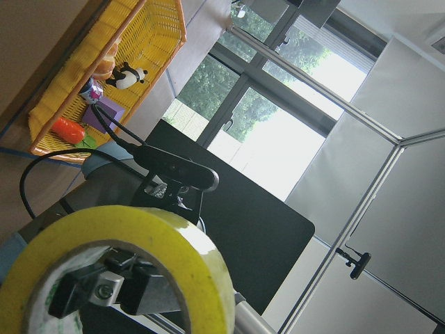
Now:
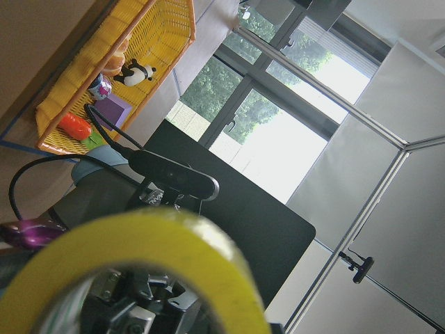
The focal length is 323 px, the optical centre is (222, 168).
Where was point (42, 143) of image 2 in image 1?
[35, 148]
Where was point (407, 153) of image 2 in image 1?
[402, 148]
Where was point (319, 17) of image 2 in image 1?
[311, 15]
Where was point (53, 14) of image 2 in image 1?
[42, 22]
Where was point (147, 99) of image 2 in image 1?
[139, 102]
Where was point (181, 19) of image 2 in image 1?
[171, 21]
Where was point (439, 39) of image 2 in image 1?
[434, 33]
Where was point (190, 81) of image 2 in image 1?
[185, 82]
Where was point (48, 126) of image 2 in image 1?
[40, 131]
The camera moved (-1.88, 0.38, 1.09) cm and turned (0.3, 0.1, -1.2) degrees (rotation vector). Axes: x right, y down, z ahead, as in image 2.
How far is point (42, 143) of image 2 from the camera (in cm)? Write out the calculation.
Same point in image 1: (35, 148)
Lens distortion: small
With the camera's turn undone = (35, 148) rotated by (-0.3, -0.1, 1.2) degrees = (35, 146)
Parallax in x = 35 - 42 = -7 px, too small to triangulate
Depth by eye ≈ 53.8 cm
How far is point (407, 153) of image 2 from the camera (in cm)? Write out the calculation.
Same point in image 1: (402, 148)
Lens distortion: small
With the camera's turn undone = (402, 148) rotated by (-0.3, -0.1, 1.2) degrees = (402, 153)
Parallax in x = 402 - 407 = -5 px, too small to triangulate
Depth by eye ≈ 136.2 cm
